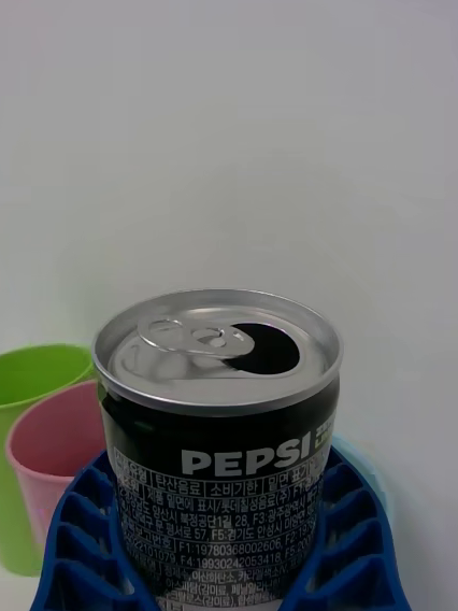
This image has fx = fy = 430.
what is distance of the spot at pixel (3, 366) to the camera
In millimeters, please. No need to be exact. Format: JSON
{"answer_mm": 534}
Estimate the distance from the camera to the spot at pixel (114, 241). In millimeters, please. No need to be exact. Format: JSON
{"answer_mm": 463}
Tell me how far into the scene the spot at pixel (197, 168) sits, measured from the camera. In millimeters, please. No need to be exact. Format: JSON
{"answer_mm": 369}
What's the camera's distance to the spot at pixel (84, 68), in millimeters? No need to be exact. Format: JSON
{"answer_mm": 420}
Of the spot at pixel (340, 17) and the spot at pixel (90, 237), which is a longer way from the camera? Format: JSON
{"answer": "spot at pixel (90, 237)"}
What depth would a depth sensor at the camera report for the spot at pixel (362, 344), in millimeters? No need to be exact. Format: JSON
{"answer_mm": 315}
